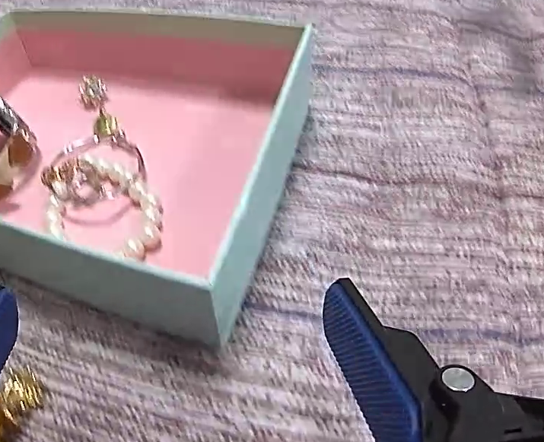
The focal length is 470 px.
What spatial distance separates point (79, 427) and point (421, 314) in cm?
13.3

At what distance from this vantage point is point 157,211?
202mm

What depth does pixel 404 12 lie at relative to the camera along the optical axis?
310 mm

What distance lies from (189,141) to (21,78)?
140 mm

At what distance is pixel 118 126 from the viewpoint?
0.241 meters

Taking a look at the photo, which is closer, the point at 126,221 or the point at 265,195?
the point at 265,195

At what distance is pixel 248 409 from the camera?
6.05 inches

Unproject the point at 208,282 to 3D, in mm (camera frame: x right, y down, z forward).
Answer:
(-17, 17, 129)

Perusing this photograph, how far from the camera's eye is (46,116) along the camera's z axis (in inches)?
9.69

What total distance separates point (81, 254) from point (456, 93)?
22.0 centimetres

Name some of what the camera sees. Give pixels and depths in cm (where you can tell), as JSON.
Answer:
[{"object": "pearl bracelet", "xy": [128, 212]}, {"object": "small gold earring", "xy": [93, 90], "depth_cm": 24.6}]

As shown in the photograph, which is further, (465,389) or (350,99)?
(350,99)

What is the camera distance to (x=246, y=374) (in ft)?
0.530

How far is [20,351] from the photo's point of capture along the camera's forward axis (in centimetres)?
16.2

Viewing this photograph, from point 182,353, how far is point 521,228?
0.159 metres

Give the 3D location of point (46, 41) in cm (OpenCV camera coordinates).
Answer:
(-14.2, -11.4, 25.6)

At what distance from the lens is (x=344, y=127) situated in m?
0.240
